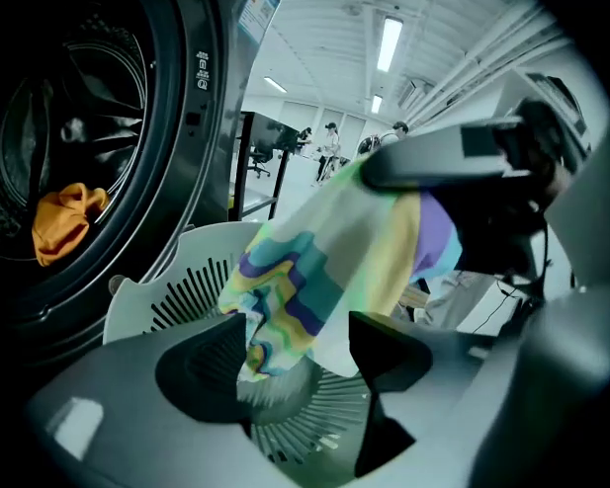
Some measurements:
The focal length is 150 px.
* **point 207,274 depth:** 25 cm
* **measured distance point 188,277 to point 217,289:** 9 cm
* **point 210,147 distance to camera:** 17 cm
* **point 211,265 camera distance:** 24 cm
* **distance from point 207,274 to point 211,265:** 2 cm
* **camera range to point 301,170:** 299 cm
